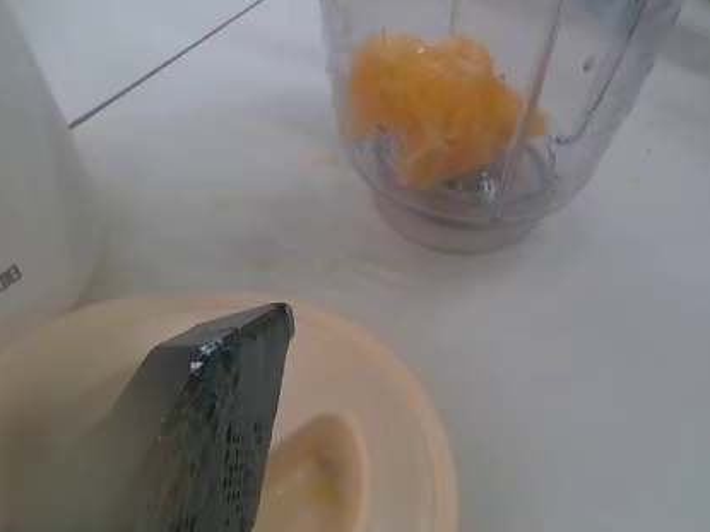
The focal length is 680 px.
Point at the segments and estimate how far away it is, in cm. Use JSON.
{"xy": [437, 106], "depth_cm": 19.8}
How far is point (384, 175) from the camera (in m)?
0.225
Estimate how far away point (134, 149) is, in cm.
26.3
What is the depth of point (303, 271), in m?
0.234
